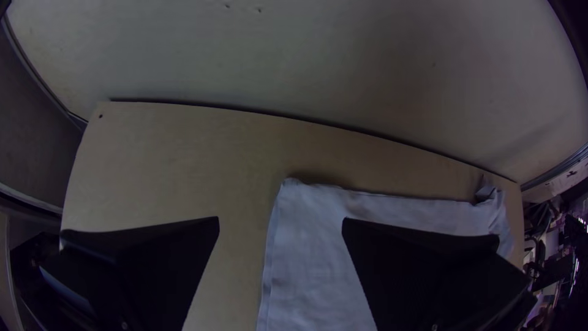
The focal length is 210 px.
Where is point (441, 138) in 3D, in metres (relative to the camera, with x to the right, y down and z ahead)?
(0.283, -0.052, 0.290)

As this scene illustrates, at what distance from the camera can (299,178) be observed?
0.820 feet

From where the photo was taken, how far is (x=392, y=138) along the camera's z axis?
0.317 m

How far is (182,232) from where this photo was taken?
69 millimetres

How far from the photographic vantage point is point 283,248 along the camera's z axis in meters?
0.220

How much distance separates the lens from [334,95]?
0.820 feet

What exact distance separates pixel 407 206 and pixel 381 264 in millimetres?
267

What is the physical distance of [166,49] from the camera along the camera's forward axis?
0.185 meters

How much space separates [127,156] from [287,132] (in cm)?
21.1

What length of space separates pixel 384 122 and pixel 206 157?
0.252 metres

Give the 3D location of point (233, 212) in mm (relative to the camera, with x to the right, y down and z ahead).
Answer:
(-51, 48, 223)

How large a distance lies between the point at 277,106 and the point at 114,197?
9.64 inches

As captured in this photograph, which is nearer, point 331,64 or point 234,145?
point 331,64

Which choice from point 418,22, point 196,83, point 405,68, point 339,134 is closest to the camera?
point 418,22

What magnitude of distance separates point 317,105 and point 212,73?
0.140 m

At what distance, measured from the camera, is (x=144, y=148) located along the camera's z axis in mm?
225

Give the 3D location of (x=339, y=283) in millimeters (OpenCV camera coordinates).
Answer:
(69, 137, 218)

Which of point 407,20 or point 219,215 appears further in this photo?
point 219,215

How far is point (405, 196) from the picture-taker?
0.280 m

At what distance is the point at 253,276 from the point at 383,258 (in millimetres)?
172

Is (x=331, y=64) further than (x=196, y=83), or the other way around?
(x=196, y=83)

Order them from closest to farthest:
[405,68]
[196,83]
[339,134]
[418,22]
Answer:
1. [418,22]
2. [405,68]
3. [196,83]
4. [339,134]

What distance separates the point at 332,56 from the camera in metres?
0.194
